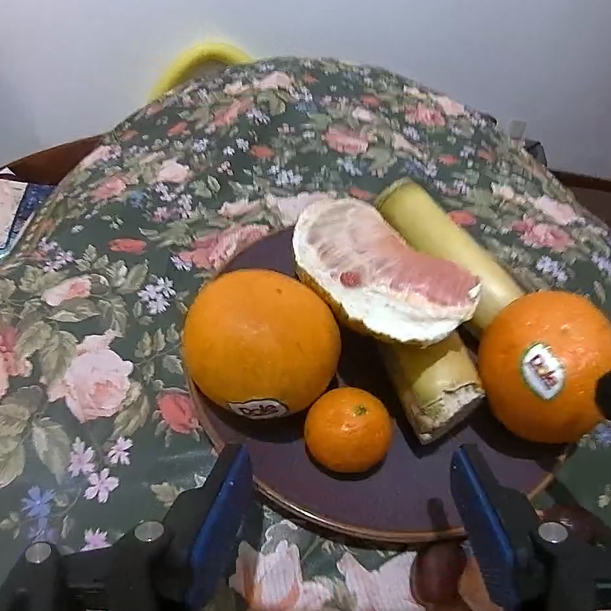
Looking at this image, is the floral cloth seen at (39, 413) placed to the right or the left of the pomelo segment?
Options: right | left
left
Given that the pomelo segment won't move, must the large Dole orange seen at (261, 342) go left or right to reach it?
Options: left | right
right
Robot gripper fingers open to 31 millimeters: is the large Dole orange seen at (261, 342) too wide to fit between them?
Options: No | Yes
Yes
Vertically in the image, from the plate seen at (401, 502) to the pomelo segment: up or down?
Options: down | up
up
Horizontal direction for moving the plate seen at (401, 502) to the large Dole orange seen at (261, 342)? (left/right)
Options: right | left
left
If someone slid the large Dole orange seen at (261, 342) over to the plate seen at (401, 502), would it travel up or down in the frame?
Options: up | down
down
